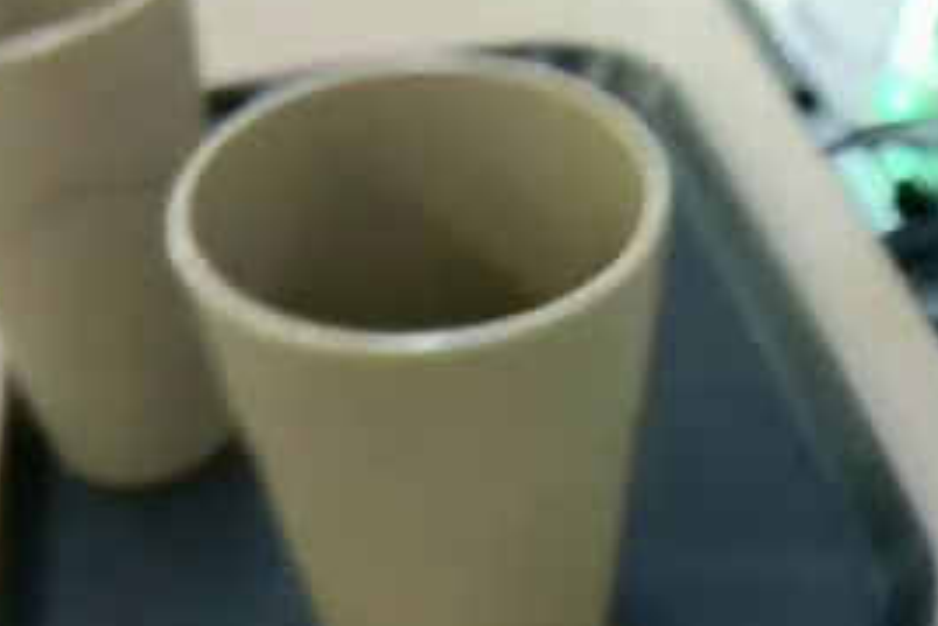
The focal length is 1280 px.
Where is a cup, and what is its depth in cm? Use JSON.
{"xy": [414, 253], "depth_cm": 27.0}
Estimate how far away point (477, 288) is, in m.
0.277
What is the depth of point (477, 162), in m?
0.253
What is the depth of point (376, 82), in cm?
23.7
